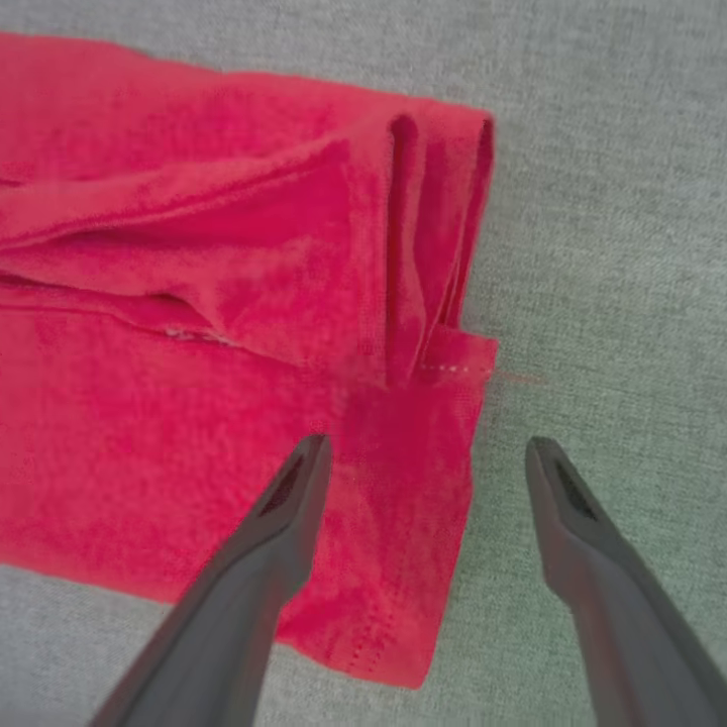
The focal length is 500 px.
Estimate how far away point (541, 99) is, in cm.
11.8
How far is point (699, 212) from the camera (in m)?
0.12
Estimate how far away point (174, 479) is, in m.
0.13
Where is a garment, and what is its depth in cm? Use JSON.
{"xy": [123, 248], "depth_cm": 11.3}
